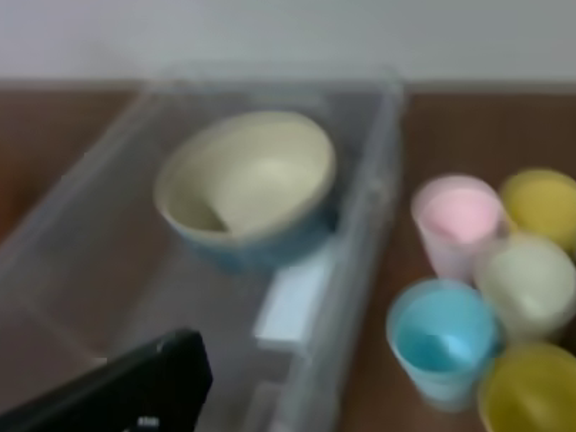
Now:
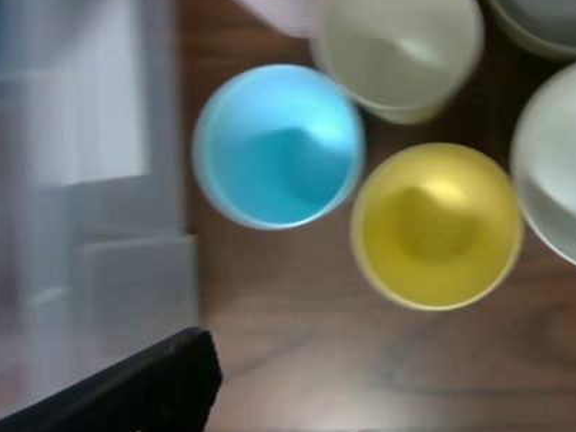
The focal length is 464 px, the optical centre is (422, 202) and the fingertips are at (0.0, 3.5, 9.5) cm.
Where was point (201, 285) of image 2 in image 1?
out of view
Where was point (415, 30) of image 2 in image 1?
[534, 291]
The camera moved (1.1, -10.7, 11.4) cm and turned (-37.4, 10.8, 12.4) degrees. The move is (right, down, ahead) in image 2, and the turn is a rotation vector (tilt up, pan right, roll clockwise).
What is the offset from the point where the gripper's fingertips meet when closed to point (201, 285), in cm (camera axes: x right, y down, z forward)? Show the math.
Match in image 1: out of view, so can't triangulate
Depth by eye ≈ 29.6 cm
Right of the camera = (x - centre x) * depth / focal length = (201 - 422) * 29.6 / 464 = -14.1 cm
Down from the camera = (y - centre y) * depth / focal length = (285 - 202) * 29.6 / 464 = 5.3 cm
From the fingertips = (right, down, depth) - fingertips = (-14.1, 5.3, 29.6) - (0.0, 3.5, 9.5) = (-14.1, 1.8, 20.1) cm
Would closing now pinch that exact spot? no
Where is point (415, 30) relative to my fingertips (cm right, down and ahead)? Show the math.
Match in image 1: (534, 291)
Lens distortion: small
With the camera's turn undone = (534, 291) rotated by (37.4, -10.8, -12.4) degrees = (431, -46)
Parallax in y = -46 - 30 = -76 px
Pixels from centre = -46 - 202 = -248 px
Depth = (focal length * move down - pixels from centre * move ahead) / parallax = (464 * (-10.7) - (-248) * 11.4) / (-76) = (-4964.8 - (-2827.2)) / (-76) = -2137.6 / (-76) = 28.1 cm
Right of the camera = (x - centre x) * depth / focal length = (415 - 422) * 28.1 / 464 = -0.4 cm
Down from the camera = (y - centre y) * depth / focal length = (30 - 202) * 28.1 / 464 = -10.4 cm
From the fingertips = (right, down, depth) - fingertips = (-0.4, -10.4, 28.1) - (0.0, 3.5, 9.5) = (-0.4, -13.9, 18.6) cm
Would closing now pinch that exact spot? no
